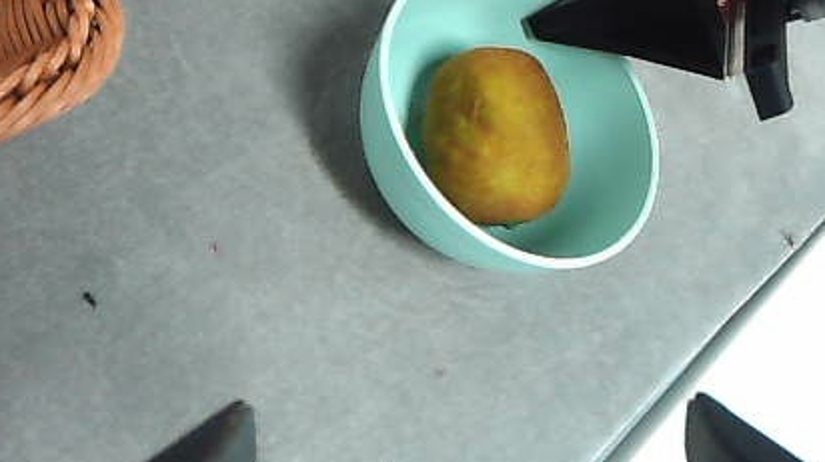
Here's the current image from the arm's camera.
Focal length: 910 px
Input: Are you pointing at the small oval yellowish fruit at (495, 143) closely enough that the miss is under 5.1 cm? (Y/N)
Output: Y.
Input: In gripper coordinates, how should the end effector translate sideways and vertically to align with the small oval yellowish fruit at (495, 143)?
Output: 0.7 cm right, 2.2 cm down.
